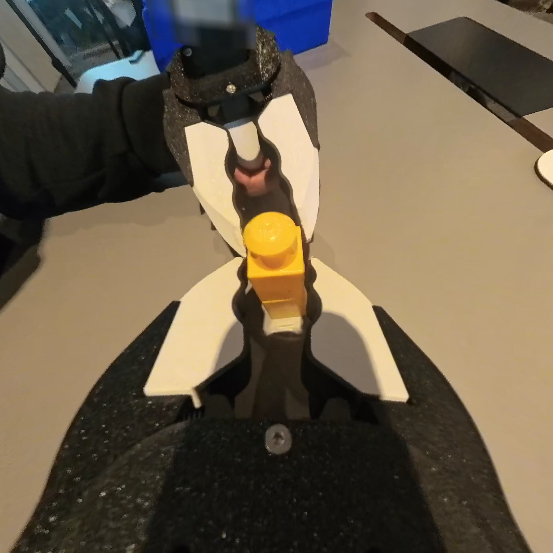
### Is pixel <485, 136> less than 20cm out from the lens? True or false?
False.

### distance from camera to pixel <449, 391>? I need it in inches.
Pixel <449, 391> sits about 2.4in away.

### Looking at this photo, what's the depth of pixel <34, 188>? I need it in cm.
Estimated at 25.7cm.

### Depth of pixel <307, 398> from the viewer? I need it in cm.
That's 16.1cm.

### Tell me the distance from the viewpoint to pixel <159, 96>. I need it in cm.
Approximately 22.7cm.

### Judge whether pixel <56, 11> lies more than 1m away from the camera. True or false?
True.

